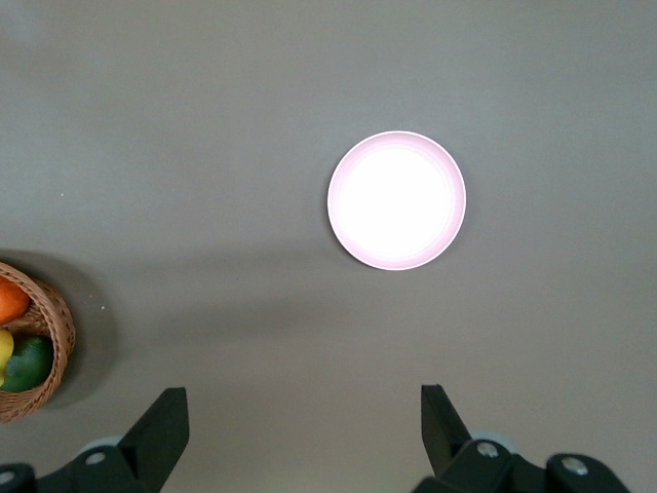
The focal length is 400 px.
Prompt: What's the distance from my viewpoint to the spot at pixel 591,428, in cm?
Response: 64.0 centimeters

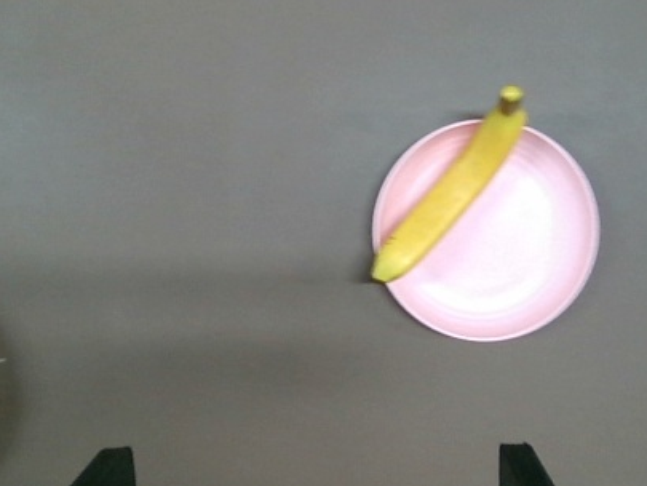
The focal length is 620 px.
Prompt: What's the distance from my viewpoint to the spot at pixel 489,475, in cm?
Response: 58.0 centimeters

